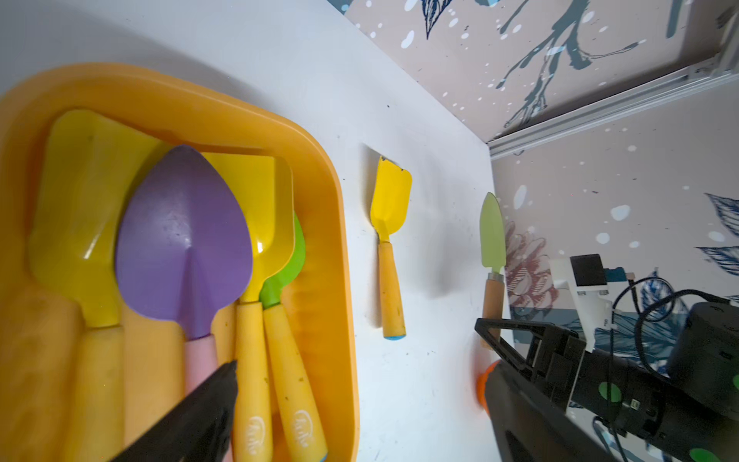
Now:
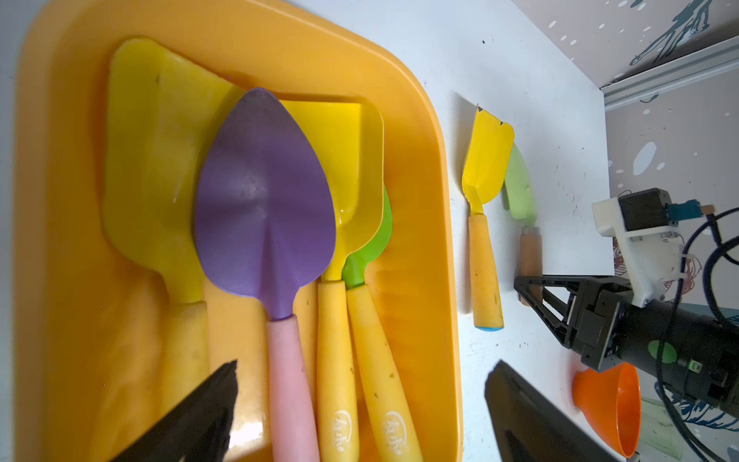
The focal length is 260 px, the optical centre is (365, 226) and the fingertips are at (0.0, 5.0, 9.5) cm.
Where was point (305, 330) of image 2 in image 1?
[223, 347]
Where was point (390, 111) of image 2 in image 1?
[298, 164]
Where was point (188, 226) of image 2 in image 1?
[110, 259]
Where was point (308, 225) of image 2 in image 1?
[227, 255]
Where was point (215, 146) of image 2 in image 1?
[141, 189]
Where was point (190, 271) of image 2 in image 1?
[108, 298]
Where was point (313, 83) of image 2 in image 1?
[232, 139]
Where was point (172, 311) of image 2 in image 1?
[88, 334]
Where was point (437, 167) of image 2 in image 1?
[336, 207]
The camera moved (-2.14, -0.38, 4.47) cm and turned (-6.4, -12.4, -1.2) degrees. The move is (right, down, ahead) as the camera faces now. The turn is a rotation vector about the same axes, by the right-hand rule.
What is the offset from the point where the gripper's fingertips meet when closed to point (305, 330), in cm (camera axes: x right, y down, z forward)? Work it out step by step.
Same point in image 1: (223, 347)
Lens distortion: small
With the camera's turn undone = (223, 347) rotated by (6.4, 12.4, 1.2) degrees = (292, 303)
Shift in y = 303 - 330 = -27 px
Pixels from centre = 303 - 226 = 77 px
Depth = (focal length × move down - pixels from centre × move ahead) / shift = (260 × (-0.38) - 77 × 4.47) / (-27) = (-98.8 - 344.19) / (-27) = -442.99 / (-27) = 16.4 cm
Right of the camera ≈ -3.8 cm
Down from the camera ≈ 6.2 cm
Offset = (right, down, depth) - fingertips = (-3.8, 6.2, 16.4) - (0.0, 5.0, 9.5) = (-3.8, 1.2, 6.9) cm
Between the fingers? no
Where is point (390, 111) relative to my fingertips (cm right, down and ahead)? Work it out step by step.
Same point in image 1: (298, 164)
Lens distortion: small
With the camera's turn undone = (298, 164) rotated by (6.4, 12.4, 1.2) degrees = (356, 134)
Shift in x = 356 - 390 = -34 px
Pixels from centre = 356 - 365 = -9 px
Depth = (focal length × move right - pixels from centre × move ahead) / shift = (260 × (-2.14) - (-9) × 4.47) / (-34) = (-556.4 - (-40.23)) / (-34) = -516.17 / (-34) = 15.2 cm
Right of the camera ≈ 1.5 cm
Down from the camera ≈ -6.3 cm
Offset = (right, down, depth) - fingertips = (1.5, -6.3, 15.2) - (0.0, 5.0, 9.5) = (1.5, -11.3, 5.7) cm
Between the fingers? no
